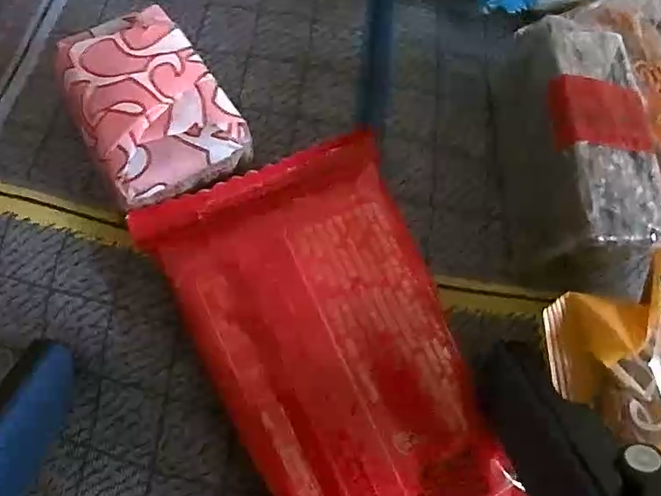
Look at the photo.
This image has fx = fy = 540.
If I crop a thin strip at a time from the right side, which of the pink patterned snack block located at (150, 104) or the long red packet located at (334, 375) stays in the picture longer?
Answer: the pink patterned snack block
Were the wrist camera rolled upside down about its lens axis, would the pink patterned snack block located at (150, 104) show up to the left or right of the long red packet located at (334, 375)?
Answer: right
